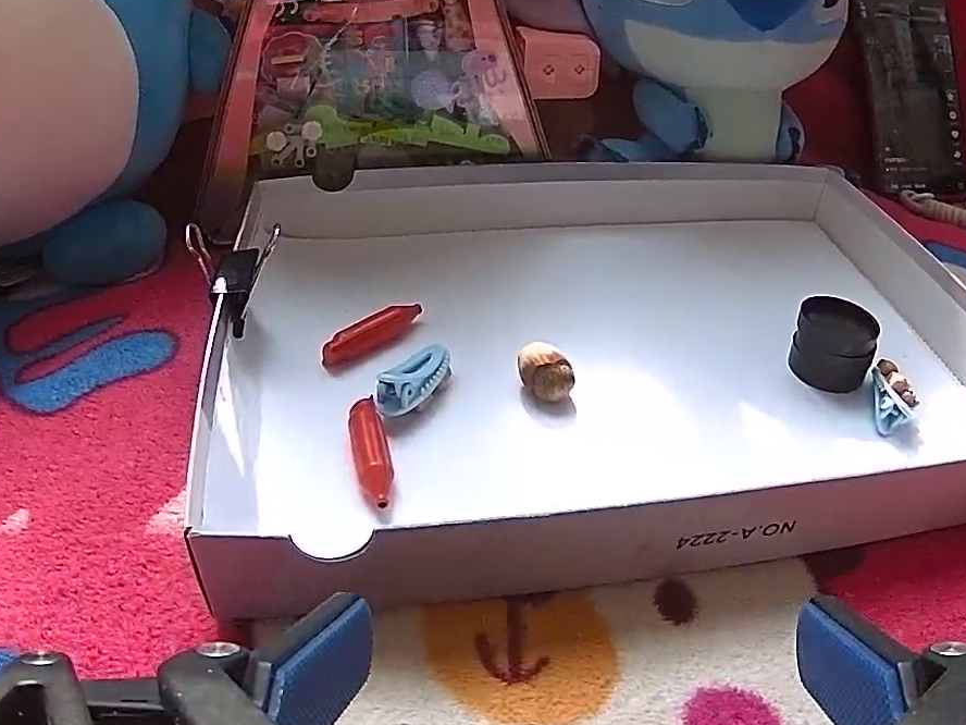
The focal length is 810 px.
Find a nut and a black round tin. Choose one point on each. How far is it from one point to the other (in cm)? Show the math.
Nut: pixel (545, 373), depth ≈ 28.0 cm
Black round tin: pixel (833, 341), depth ≈ 30.4 cm
Offset across the image ≈ 11.1 cm
Depth offset = 30.4 − 28.0 = 2.4 cm
Total distance = √(offset across the image² + depth offset²) = √(11.1² + 2.4²) = 11.4 cm
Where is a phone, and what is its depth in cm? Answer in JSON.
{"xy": [908, 77], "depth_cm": 48.3}
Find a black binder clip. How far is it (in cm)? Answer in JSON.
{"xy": [233, 279], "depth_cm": 27.2}
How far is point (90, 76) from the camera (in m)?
0.270
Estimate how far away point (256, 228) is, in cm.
33.7
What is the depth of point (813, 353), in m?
0.310
